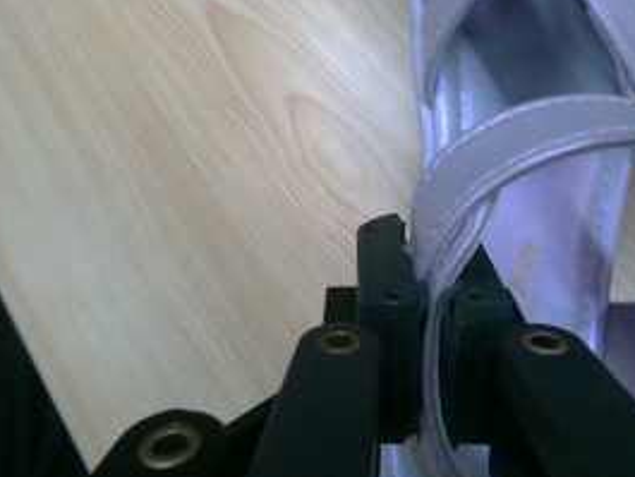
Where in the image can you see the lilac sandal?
[566, 164]

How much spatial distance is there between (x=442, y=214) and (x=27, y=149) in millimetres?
189

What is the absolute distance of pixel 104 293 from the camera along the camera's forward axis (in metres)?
0.197

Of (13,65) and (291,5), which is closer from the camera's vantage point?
(291,5)

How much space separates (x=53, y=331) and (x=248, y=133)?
100 millimetres

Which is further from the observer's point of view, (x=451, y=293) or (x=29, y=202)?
(x=29, y=202)

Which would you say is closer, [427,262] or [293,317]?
[427,262]

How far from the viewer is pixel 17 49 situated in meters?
0.230

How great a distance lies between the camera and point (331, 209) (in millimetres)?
187

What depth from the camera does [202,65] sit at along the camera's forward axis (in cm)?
20.9

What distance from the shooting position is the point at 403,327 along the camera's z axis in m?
0.081

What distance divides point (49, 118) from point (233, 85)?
77 millimetres

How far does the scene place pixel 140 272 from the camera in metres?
0.196

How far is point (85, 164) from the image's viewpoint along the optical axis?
0.210 meters

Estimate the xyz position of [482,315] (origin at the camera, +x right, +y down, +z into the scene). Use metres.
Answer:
(0.026, 0.012, 0.079)

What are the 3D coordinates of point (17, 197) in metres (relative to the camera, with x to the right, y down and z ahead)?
(-0.115, -0.016, 0.213)

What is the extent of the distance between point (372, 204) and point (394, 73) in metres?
0.052

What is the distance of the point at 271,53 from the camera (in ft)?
0.670
